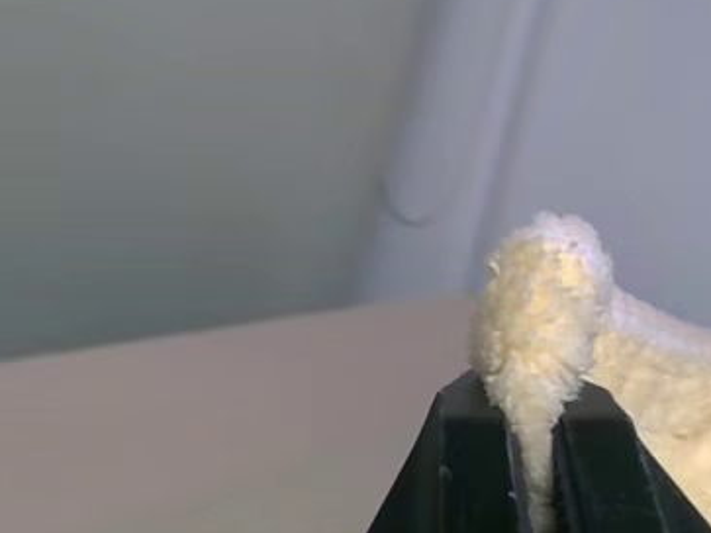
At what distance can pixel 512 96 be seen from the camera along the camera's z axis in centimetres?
103.2

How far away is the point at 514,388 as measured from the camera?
0.251ft

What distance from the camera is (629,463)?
0.222 feet

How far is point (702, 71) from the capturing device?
2.803 feet

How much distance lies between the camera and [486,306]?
88 millimetres

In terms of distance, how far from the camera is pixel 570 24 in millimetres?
944
